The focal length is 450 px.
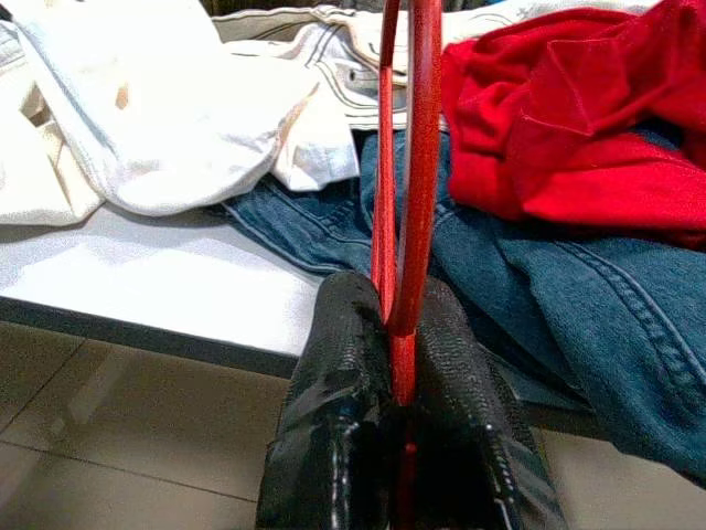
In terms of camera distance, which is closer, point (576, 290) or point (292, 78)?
point (576, 290)

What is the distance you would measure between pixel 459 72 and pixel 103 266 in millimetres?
235

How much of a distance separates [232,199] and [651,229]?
20.1 cm

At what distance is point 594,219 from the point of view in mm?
168

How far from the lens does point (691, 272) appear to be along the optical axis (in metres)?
0.158

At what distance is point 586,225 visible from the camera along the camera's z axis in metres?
0.172

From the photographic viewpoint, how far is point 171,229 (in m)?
0.248

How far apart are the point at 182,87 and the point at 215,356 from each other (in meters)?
0.150

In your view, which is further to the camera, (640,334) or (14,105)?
(14,105)

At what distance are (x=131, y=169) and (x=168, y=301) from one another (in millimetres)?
84

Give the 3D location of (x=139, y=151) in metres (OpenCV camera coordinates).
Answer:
(-0.116, -0.058, 0.239)

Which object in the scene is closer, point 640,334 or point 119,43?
point 640,334

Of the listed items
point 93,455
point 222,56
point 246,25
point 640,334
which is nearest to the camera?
point 640,334

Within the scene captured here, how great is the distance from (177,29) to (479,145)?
0.184 m

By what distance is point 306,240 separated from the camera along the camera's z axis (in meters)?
0.243

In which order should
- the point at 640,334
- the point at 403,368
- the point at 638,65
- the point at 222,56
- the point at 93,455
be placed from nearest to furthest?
1. the point at 403,368
2. the point at 640,334
3. the point at 638,65
4. the point at 222,56
5. the point at 93,455

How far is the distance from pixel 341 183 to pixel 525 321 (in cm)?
14.2

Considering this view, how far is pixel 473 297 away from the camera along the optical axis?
0.197m

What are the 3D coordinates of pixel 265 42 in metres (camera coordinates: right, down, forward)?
(-0.076, -0.186, 0.379)

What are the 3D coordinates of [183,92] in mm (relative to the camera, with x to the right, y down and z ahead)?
(-94, -92, 244)

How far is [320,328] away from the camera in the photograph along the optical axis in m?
0.069

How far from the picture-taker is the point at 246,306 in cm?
21.0

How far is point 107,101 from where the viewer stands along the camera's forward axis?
0.235m
